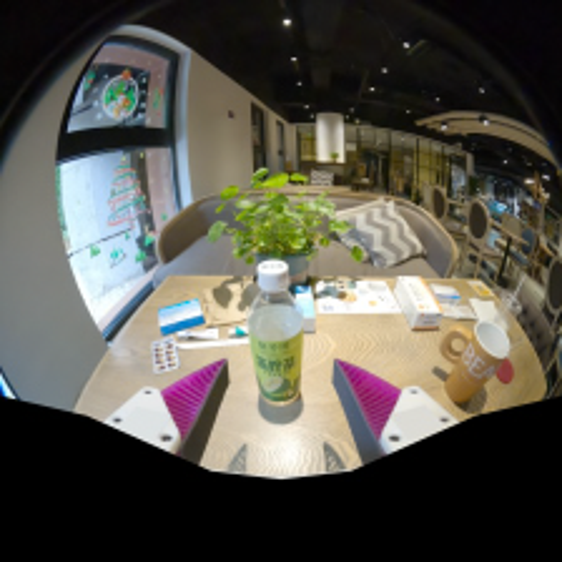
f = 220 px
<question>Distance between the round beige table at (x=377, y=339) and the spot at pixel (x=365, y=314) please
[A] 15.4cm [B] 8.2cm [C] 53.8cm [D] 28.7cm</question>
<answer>[B] 8.2cm</answer>
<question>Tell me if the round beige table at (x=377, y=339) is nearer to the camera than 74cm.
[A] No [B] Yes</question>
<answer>[B] Yes</answer>
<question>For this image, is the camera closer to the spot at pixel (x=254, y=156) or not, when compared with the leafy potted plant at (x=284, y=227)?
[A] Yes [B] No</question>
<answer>[B] No</answer>
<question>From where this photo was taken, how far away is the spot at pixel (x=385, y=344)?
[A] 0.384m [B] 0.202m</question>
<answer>[A] 0.384m</answer>
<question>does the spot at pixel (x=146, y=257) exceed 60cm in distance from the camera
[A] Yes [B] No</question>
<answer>[A] Yes</answer>
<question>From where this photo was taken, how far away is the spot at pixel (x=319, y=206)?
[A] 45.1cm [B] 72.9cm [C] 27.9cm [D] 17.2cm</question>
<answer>[A] 45.1cm</answer>
